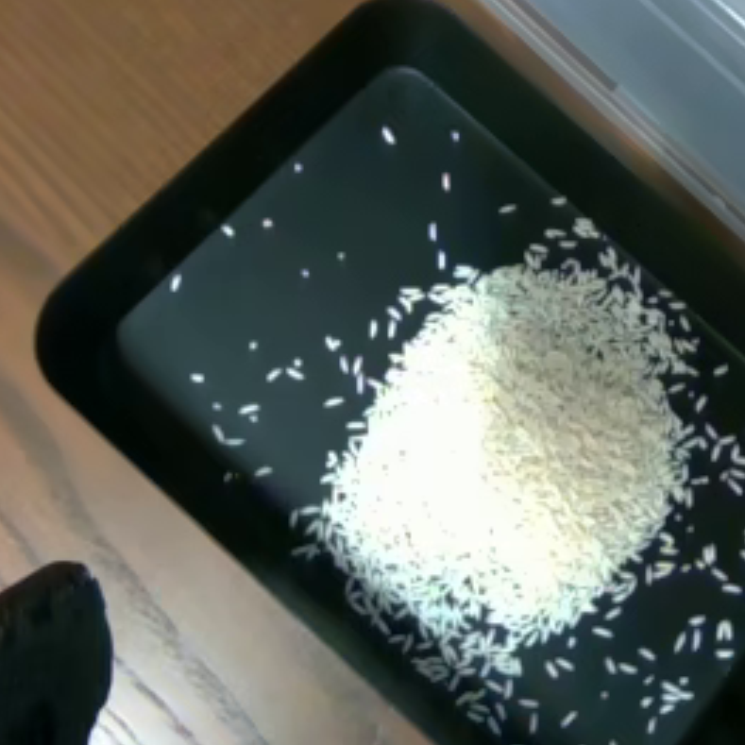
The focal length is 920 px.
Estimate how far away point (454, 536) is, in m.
0.33
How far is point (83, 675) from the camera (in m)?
0.10
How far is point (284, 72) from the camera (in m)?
0.36
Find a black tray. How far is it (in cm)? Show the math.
Location: (140, 310)
Edge pixels: (317, 634), (682, 219)
Apparent span = sqrt((682 - 317)**2 + (634 - 219)**2) = 553 px
Actual span ~ 20.2 cm
Depth = focal length * actual span / apparent span = 920 * 20.2 / 553 = 33.6 cm
